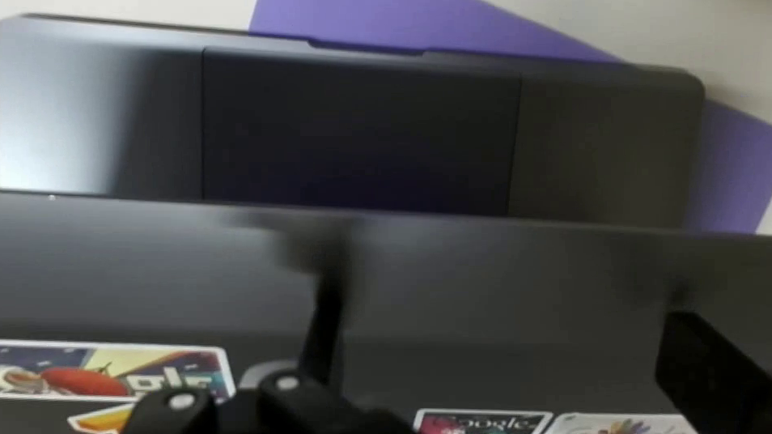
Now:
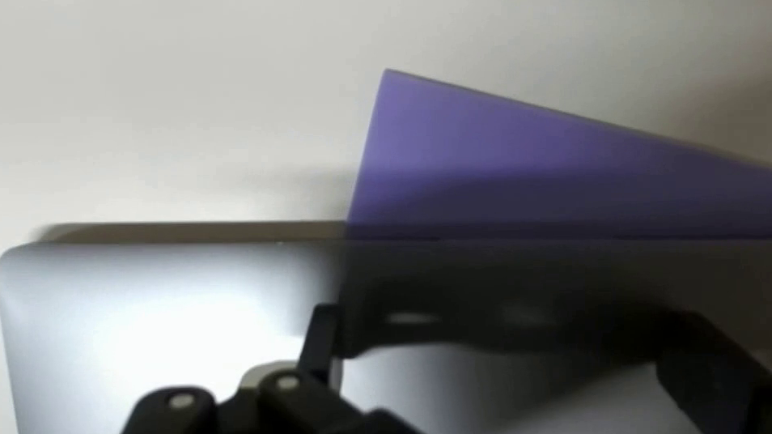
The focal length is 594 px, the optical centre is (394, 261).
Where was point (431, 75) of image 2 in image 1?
out of view
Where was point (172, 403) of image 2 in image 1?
on the gripper
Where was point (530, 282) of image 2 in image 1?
[370, 78]
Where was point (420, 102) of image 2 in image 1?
out of view
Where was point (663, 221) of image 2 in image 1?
[458, 50]
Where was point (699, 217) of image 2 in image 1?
[480, 49]
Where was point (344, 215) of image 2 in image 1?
[249, 26]
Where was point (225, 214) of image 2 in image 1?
[164, 17]
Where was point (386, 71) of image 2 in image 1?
out of view
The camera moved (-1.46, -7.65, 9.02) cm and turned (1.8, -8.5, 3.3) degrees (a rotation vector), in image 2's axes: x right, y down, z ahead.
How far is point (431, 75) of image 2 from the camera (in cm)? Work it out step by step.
Match in image 1: out of view, so can't triangulate
Depth ~ 16.4 cm
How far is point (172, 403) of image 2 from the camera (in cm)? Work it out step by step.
Match in image 1: it moves with the camera, so can't triangulate
Depth ~ 10.5 cm
